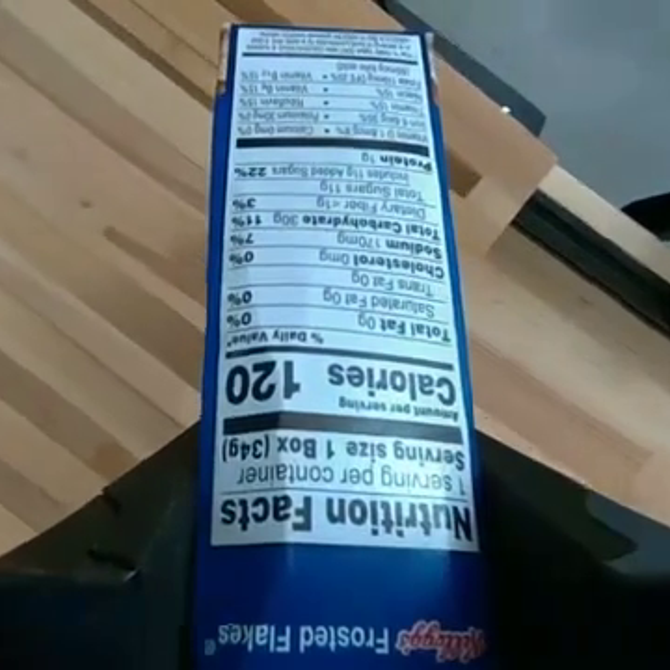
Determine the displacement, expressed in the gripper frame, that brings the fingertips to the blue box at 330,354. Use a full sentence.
In gripper coordinates, the offset from the fingertips to the blue box at 330,354 is 3 mm to the left, 25 mm up and 21 mm back.

